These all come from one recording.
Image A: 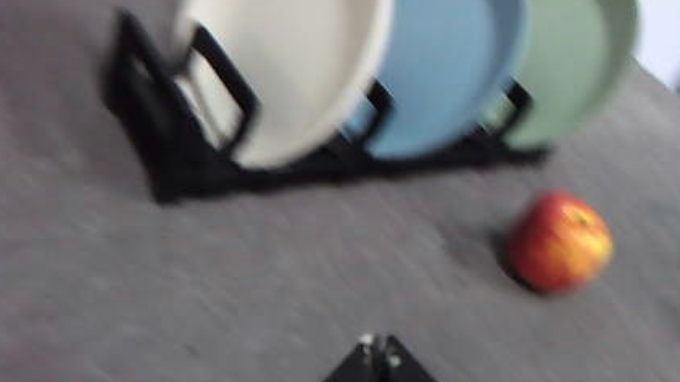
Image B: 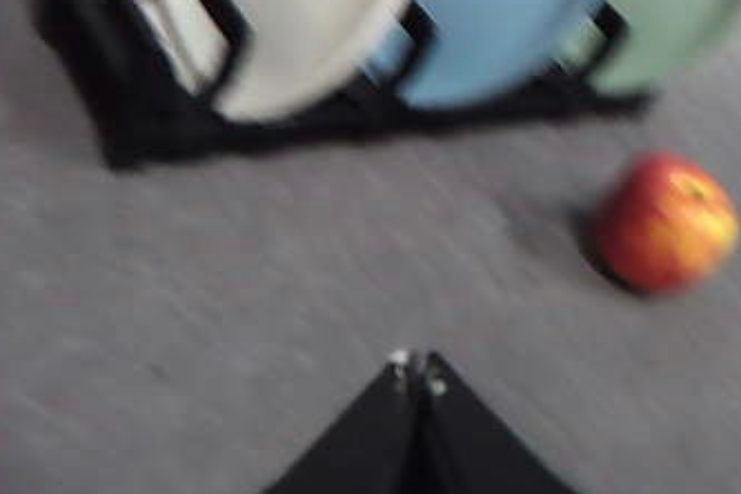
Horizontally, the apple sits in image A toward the right.
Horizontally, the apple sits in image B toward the right.
